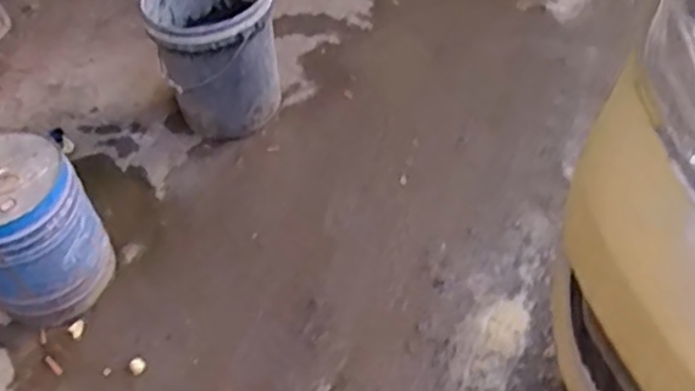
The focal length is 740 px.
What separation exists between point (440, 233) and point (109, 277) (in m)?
0.783

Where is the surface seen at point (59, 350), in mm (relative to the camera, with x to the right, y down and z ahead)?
(-642, 345, 1622)

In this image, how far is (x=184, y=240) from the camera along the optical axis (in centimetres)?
177.8

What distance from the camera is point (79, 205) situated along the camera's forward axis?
1510 millimetres

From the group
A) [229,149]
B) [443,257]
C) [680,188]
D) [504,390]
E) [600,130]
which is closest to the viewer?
[680,188]

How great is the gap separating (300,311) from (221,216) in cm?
34.5

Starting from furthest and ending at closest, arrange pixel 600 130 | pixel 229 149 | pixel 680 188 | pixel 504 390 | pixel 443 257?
pixel 229 149
pixel 443 257
pixel 504 390
pixel 600 130
pixel 680 188

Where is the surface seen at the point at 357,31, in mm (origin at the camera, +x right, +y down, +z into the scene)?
(32, -510, 2283)

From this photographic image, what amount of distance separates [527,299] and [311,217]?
52.9 centimetres

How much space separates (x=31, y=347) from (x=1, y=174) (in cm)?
41.3

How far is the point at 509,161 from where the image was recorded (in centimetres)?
188.5

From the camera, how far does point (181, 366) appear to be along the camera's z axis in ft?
5.120

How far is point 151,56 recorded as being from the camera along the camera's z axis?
2.317 meters

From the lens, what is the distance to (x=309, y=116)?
80.66 inches

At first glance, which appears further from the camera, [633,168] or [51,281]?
[51,281]

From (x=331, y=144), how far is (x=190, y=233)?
1.460 ft

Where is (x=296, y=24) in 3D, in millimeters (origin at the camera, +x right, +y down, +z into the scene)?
(-165, -558, 2395)

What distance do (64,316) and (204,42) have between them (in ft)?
2.344

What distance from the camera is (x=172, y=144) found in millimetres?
2020

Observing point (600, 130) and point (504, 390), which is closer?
point (600, 130)

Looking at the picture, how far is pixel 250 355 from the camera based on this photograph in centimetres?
156.2

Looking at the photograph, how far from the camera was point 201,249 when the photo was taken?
5.753ft

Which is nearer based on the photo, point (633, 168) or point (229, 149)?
point (633, 168)
